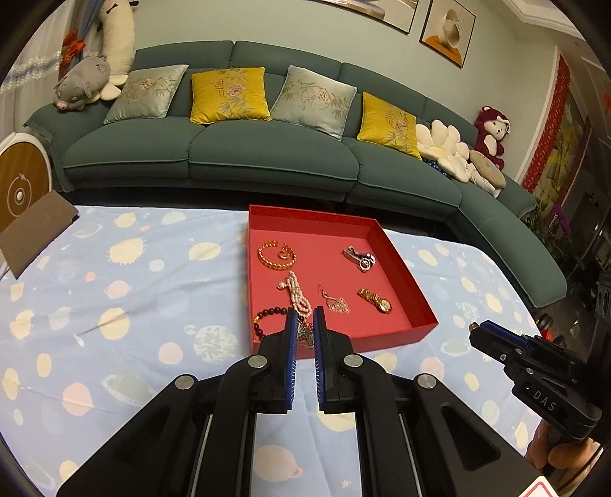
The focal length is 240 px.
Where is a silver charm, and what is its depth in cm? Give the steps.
Position in the image: (366, 261)
Edges: (349, 247), (371, 267)
Size in pixels = √((371 - 349)² + (267 - 247)²) = 30 px
Real size ≈ 5.3 cm
Depth = focal length × real size / size in pixels = 240 × 5.3 / 30 = 42.4 cm
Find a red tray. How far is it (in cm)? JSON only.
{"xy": [319, 237], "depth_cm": 43.1}
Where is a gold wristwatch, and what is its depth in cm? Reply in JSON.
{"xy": [382, 304], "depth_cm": 33.3}
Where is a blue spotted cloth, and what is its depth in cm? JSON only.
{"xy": [134, 299], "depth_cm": 24.3}
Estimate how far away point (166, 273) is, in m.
0.288
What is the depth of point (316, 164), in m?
0.897
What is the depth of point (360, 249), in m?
0.435
